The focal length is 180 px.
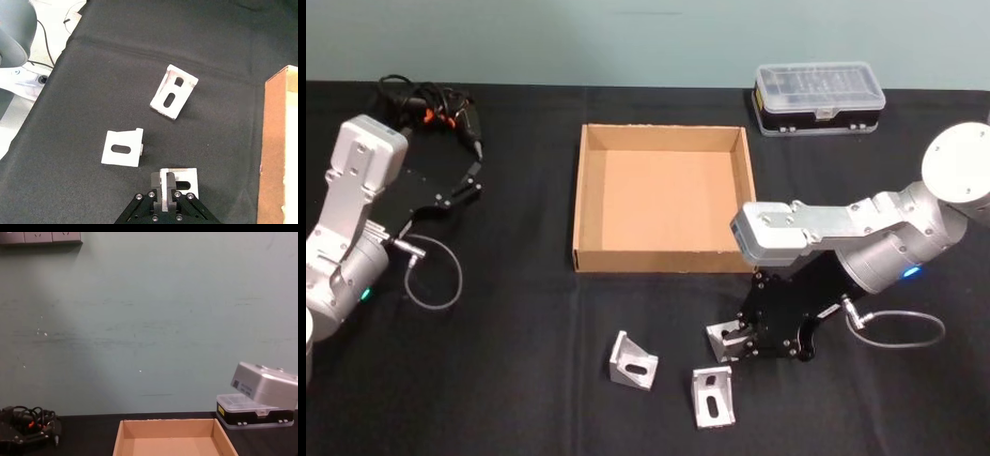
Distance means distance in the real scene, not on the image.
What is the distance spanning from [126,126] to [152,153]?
1.71 inches

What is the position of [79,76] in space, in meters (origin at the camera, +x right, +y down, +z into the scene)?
(-0.087, -0.045, 0.231)

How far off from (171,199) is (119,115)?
0.117m

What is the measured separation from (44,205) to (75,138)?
0.238ft

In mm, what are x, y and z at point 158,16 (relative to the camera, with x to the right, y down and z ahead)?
(15, -141, 268)

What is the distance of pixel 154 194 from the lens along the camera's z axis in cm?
13.5

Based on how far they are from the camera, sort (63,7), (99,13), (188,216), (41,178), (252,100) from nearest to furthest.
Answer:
(188,216) → (41,178) → (252,100) → (99,13) → (63,7)

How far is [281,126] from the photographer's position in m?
0.196

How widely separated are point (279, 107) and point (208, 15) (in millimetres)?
168

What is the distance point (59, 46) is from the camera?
3.593ft

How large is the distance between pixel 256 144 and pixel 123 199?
16.8 cm

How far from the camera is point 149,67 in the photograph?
241mm

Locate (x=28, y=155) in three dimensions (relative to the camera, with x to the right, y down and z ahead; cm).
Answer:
(-13.1, 4.7, 19.8)

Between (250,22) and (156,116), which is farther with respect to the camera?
(250,22)

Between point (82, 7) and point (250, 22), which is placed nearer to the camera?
point (250, 22)

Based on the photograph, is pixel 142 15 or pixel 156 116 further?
pixel 142 15

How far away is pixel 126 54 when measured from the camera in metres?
0.245

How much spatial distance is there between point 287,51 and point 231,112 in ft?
0.452

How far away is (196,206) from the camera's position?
0.122 meters

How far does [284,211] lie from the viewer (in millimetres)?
161

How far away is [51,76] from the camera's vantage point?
231 mm

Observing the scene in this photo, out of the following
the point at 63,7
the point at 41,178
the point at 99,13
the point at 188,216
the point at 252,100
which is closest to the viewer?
the point at 188,216

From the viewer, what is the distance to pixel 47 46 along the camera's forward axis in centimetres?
109.4
